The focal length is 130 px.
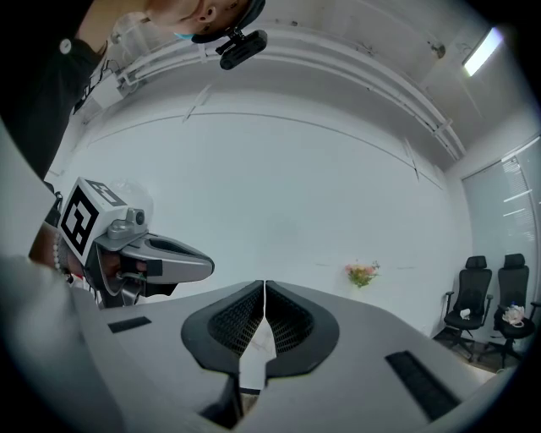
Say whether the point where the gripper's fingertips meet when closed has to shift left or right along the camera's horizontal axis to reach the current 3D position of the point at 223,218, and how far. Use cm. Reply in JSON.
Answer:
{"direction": "left", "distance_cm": 27.1}

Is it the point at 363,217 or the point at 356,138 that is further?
the point at 356,138

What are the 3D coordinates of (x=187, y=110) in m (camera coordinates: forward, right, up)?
(0.906, -0.829, 1.052)

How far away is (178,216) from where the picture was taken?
0.71 m

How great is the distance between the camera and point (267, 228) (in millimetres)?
717

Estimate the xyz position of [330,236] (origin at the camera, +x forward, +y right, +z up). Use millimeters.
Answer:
(720, 361, -120)

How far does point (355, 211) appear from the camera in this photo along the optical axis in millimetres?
759

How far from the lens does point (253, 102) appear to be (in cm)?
94.5

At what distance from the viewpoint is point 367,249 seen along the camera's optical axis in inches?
27.86

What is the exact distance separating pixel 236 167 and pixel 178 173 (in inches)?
17.03

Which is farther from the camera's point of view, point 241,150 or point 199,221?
point 241,150

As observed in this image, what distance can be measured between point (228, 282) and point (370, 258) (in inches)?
35.49

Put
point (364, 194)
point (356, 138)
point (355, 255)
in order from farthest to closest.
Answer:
1. point (356, 138)
2. point (364, 194)
3. point (355, 255)

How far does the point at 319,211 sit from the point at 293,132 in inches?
25.73

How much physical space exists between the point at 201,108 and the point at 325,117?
1.17 m

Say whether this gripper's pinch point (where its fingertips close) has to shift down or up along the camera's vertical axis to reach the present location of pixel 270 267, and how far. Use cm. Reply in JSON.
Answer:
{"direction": "down", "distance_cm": 23.0}

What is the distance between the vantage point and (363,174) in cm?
82.7

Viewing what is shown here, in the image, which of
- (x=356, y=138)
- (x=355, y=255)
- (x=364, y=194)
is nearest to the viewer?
(x=355, y=255)

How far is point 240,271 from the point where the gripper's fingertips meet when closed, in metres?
0.63

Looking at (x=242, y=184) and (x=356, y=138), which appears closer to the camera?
(x=242, y=184)

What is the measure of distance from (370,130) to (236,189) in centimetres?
143.1

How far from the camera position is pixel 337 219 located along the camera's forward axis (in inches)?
29.28

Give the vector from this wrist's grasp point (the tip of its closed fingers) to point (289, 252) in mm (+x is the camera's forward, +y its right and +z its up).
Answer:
(587, 111, -149)

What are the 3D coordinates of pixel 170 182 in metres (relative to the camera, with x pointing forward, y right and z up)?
(0.757, -0.720, 0.245)

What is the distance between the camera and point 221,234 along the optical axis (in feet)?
2.30

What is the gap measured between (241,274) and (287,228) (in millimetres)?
366

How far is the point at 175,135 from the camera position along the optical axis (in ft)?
2.79
